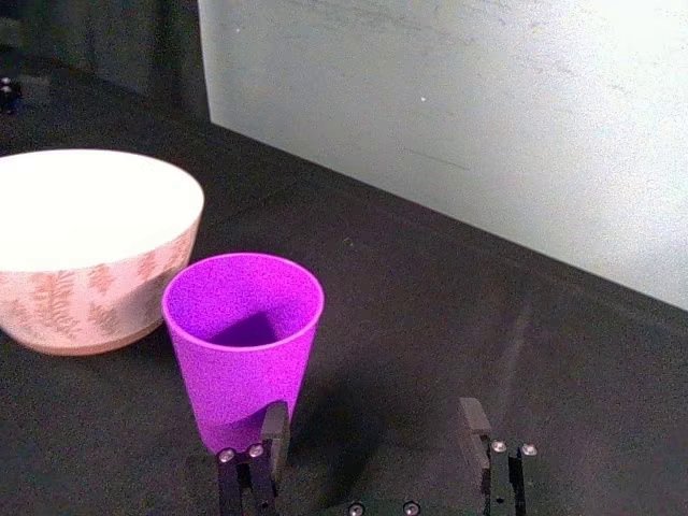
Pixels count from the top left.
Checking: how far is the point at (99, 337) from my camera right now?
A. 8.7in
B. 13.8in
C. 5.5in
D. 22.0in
A
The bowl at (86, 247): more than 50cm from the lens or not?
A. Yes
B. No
B
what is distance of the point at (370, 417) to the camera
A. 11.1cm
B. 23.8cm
B
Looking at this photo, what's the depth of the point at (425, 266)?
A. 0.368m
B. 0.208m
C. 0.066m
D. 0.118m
A
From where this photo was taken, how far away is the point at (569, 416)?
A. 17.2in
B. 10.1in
B
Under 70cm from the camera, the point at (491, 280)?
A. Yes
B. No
A
